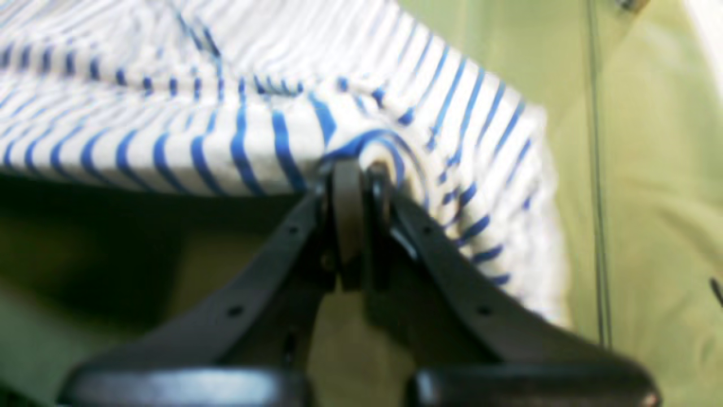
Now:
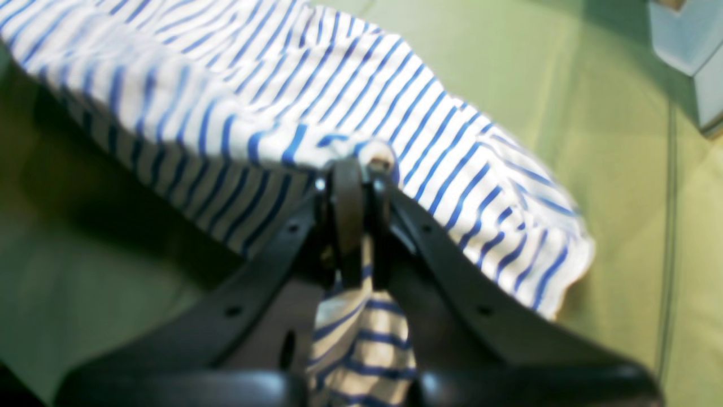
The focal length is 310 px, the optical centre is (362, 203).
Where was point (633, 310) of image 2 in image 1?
[572, 181]
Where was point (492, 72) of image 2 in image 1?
out of view
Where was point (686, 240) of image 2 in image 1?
[612, 110]
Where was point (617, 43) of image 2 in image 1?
out of view
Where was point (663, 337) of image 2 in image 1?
[602, 199]
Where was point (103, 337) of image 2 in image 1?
[62, 327]
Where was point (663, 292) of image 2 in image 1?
[597, 160]
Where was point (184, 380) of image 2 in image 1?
on the gripper
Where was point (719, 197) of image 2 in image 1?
[637, 65]
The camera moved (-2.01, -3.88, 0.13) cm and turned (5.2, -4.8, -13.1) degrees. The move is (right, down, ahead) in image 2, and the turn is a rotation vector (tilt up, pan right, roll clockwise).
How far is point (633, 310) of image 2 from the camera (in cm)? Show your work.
Match in image 1: (572, 181)
Lens distortion: small
With the camera's turn undone = (572, 181) rotated by (-5.2, 4.8, 13.1) degrees = (609, 263)
Shift in y = 263 - 310 = -47 px
Pixels from centre = 263 - 203 = 60 px
Depth = (focal length · move down - pixels from centre · move ahead) / shift = (310 · (-3.88) - 60 · 0.13) / (-47) = (-1202.8 - 7.8) / (-47) = -1210.6 / (-47) = 25.8 cm
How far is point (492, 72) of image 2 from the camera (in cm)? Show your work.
Match in image 1: out of view, so can't triangulate
Depth by eye ≈ 37.3 cm
